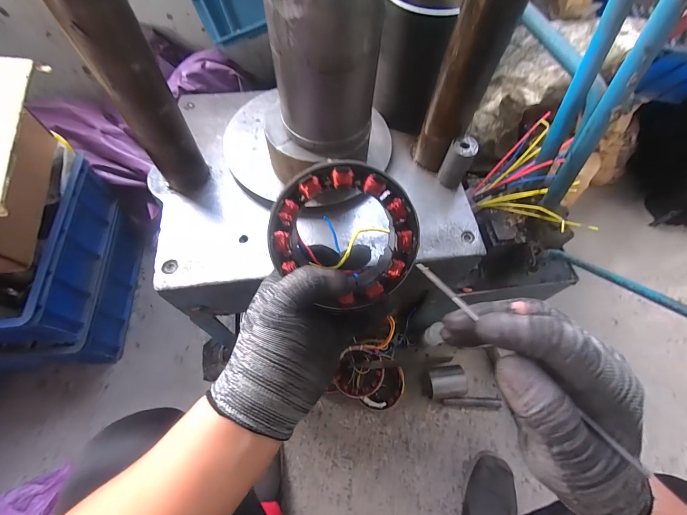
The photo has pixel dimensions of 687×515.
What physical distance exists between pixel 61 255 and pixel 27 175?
0.156 m

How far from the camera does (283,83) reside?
359 millimetres

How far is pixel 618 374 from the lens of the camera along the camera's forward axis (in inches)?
6.73

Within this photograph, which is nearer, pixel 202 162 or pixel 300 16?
pixel 300 16

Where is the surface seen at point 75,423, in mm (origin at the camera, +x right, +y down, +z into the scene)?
(-619, 384, 737)

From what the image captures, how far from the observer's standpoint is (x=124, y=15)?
0.301 meters

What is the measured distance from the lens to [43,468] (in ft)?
2.276

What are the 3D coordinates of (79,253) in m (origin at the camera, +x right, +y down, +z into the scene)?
(-0.563, -0.010, 0.679)

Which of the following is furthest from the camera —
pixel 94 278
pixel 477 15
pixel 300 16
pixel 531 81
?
pixel 94 278

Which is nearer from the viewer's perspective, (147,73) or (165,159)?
(147,73)

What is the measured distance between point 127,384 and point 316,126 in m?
0.772

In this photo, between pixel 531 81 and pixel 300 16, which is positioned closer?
pixel 300 16

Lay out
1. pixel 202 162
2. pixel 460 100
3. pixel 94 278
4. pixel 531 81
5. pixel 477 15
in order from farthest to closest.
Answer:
pixel 94 278
pixel 531 81
pixel 202 162
pixel 460 100
pixel 477 15

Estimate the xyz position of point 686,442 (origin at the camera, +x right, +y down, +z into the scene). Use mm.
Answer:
(811, 437, 753)

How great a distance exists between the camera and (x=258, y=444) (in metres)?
0.222

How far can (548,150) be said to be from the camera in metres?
0.508

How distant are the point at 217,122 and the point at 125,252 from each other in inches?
18.86

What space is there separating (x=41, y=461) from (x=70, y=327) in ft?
1.099

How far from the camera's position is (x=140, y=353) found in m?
0.796

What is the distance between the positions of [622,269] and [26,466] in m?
1.648

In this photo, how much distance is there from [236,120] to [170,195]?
0.530 feet

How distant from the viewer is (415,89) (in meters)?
0.487

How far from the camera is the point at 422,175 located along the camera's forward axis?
52.3cm
